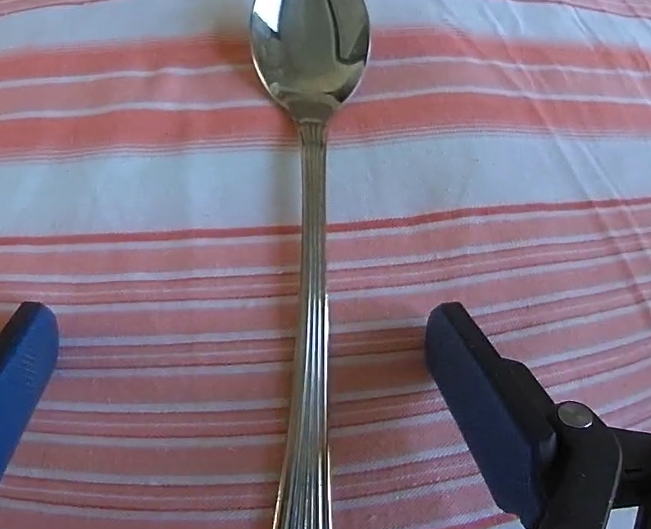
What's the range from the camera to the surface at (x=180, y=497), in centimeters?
9.7 cm.
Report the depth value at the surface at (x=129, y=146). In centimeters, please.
It's roughly 13.4 cm from the lens.
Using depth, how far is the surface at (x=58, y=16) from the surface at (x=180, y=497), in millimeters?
Best guess: 172 mm.
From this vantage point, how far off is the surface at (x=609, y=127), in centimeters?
Around 16.4 cm.
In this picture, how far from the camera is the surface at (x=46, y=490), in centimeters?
Depth: 9.1 cm.
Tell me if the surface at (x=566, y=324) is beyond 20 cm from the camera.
No.
